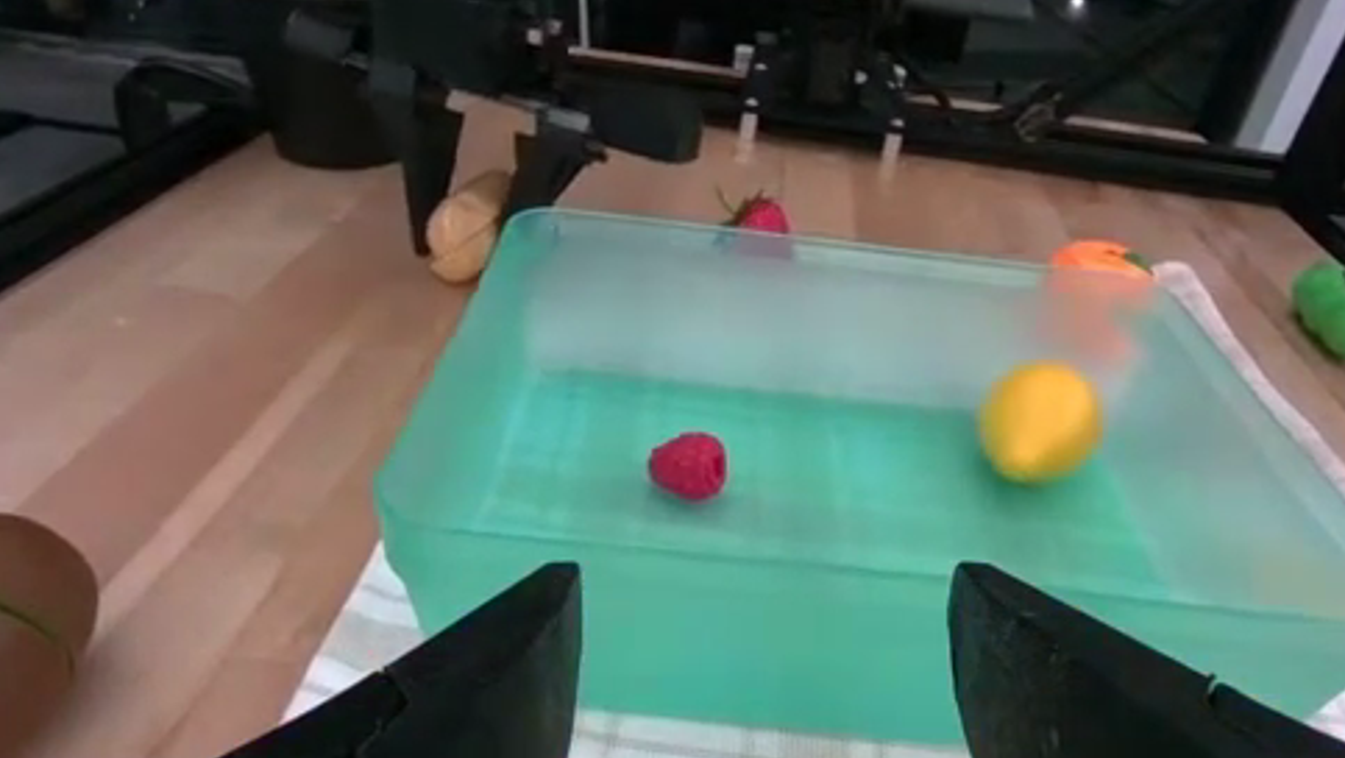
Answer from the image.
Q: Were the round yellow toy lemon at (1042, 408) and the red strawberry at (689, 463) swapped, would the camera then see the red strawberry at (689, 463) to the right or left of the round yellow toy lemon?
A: right
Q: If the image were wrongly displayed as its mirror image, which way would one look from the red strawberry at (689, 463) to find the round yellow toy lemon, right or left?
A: left
